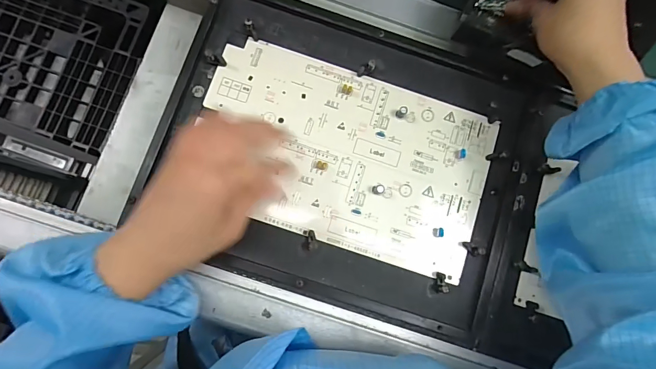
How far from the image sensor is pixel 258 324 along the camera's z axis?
1.147 ft

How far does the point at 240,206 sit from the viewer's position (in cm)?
30.1

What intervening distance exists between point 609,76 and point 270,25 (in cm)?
29.8

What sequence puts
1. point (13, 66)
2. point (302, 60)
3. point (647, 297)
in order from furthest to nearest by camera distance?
point (13, 66) > point (302, 60) > point (647, 297)

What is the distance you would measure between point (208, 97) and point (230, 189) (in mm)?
137

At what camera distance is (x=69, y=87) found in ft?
3.098

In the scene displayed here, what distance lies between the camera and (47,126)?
926mm

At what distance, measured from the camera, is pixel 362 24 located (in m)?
0.393

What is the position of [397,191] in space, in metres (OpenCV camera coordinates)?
(0.069, 0.007, 0.380)

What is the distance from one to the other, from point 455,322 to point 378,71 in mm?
259

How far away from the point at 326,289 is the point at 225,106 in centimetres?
20.4

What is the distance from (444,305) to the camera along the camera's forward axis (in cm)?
36.7

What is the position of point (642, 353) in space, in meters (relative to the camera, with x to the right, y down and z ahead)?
(0.197, 0.105, 0.239)

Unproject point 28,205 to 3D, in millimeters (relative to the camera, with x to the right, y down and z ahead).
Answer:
(-279, 20, 356)

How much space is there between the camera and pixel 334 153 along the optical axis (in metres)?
0.381

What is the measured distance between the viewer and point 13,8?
3.047ft

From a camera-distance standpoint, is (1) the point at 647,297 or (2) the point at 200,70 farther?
(2) the point at 200,70

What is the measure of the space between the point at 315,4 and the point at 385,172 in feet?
0.616

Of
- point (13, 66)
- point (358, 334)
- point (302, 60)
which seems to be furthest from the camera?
point (13, 66)

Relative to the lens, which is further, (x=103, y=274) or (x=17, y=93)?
(x=17, y=93)

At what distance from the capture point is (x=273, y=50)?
0.389 meters

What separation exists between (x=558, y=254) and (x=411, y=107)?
0.191 m

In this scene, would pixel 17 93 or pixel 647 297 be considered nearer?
pixel 647 297
